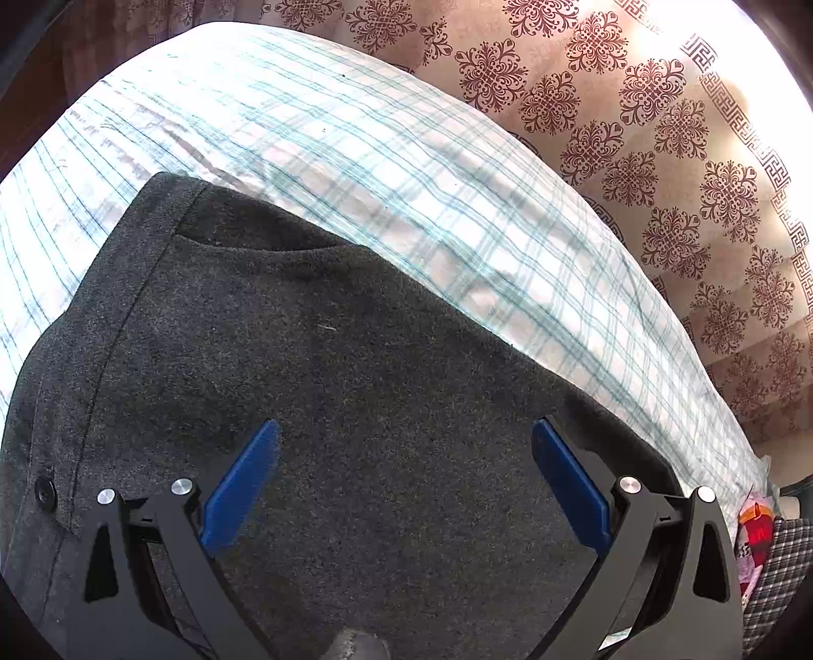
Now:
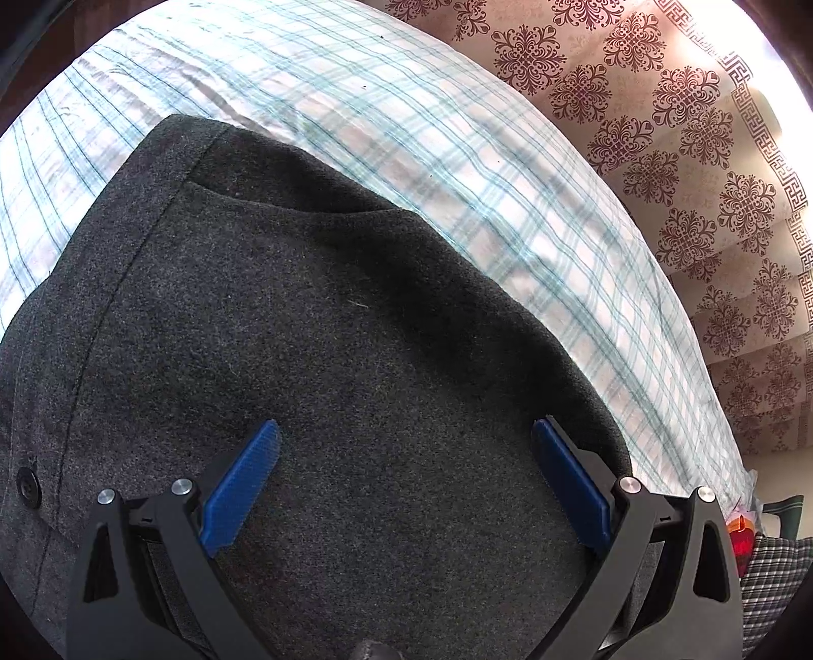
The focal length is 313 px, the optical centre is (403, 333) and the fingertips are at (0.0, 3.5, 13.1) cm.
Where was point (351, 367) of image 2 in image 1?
[322, 383]
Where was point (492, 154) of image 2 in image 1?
[449, 178]
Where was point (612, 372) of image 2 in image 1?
[586, 374]
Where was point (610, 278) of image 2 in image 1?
[578, 283]
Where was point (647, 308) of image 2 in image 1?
[624, 309]
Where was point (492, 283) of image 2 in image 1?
[450, 303]
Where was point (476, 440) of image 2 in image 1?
[446, 445]
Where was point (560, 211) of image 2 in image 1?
[521, 224]
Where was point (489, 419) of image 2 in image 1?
[458, 425]
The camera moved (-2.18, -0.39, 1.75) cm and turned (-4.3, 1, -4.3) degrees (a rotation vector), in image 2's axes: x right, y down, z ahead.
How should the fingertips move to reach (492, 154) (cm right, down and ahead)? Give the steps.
In image 1: (449, 178)
Lens distortion: too large to triangulate
Depth ≈ 18.0 cm
Right of the camera ≈ 6.0 cm
Down from the camera ≈ -12.1 cm
Offset = (right, down, depth) - fingertips = (6.0, -12.1, 18.0) - (0.0, 3.5, 13.1) = (6.0, -15.6, 4.9) cm
Between the fingers? no
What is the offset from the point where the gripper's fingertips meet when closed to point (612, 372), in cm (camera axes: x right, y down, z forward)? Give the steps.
In image 1: (586, 374)
Lens distortion: too large to triangulate
Depth ≈ 19.0 cm
Right of the camera ≈ 15.2 cm
Down from the camera ≈ 2.8 cm
Offset = (right, down, depth) - fingertips = (15.2, 2.8, 19.0) - (0.0, 3.5, 13.1) = (15.2, -0.7, 5.9) cm
Between the fingers? no
